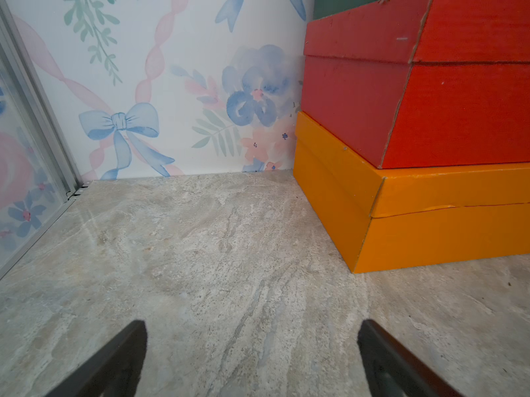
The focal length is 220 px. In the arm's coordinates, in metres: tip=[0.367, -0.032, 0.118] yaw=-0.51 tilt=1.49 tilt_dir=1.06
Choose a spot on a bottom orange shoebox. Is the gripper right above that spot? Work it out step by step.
Bottom orange shoebox: at (407, 217)
Spot straight below the gripper: below the picture
Gap right in the picture ≈ 0.148 m
Gap up in the picture ≈ 0.122 m
Picture right, in the arm's axes = (cos(yaw), sin(yaw)) = (cos(-0.51), sin(-0.51)) = (0.873, -0.488)
Picture up, in the arm's axes = (-sin(yaw), cos(yaw)) = (0.488, 0.873)
Move = gap right × picture right + gap up × picture up = 0.148 × (0.873, -0.488) + 0.122 × (0.488, 0.873) = (0.189, 0.034) m
Target = tip + move = (0.367, -0.032) + (0.189, 0.034) = (0.556, 0.002) m
Length of the move = √(0.189² + 0.034²) = 0.192 m
Lined up (within 0.02 m)? 0.192 ≥ 0.02, so no
